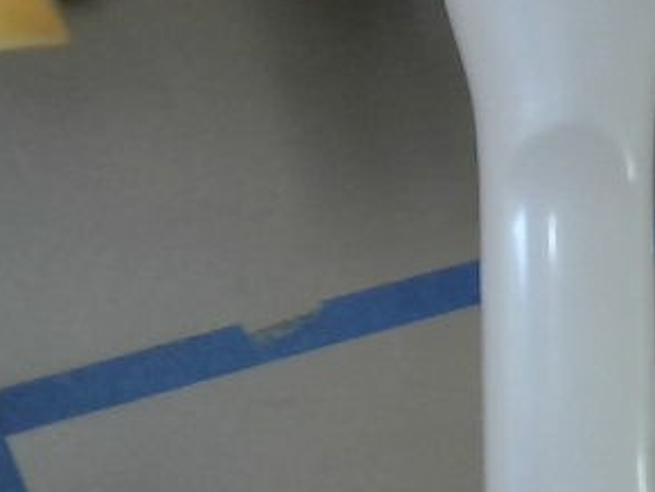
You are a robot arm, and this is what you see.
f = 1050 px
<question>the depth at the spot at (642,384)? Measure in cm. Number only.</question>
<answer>13.5</answer>
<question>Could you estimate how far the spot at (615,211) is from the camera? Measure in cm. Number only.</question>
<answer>13.5</answer>
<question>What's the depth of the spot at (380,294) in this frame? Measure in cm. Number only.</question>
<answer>21.5</answer>
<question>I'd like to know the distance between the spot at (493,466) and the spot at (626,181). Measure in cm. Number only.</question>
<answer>4.2</answer>
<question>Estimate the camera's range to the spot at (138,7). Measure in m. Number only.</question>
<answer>0.194</answer>
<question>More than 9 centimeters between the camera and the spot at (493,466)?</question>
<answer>yes</answer>
